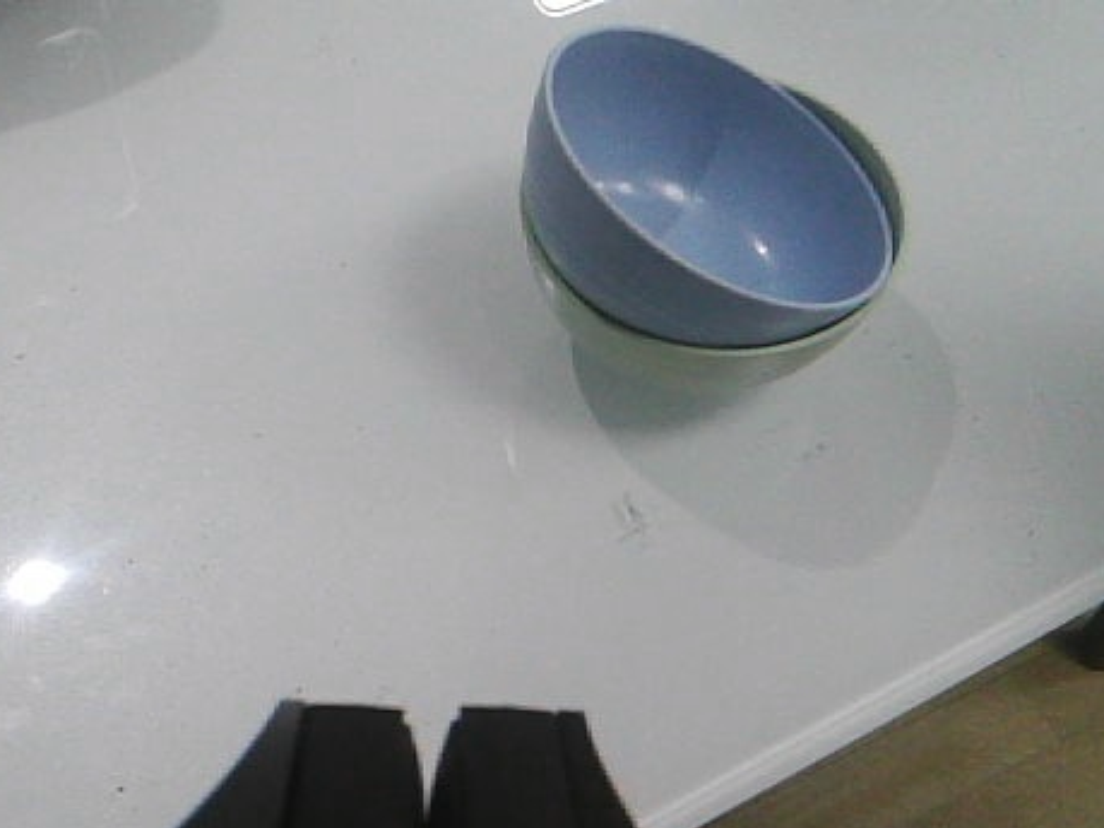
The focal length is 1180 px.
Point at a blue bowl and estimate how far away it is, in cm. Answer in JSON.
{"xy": [689, 198], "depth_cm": 45.8}
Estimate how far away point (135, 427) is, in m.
0.435
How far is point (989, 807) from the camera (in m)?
1.149
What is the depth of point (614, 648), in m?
0.391
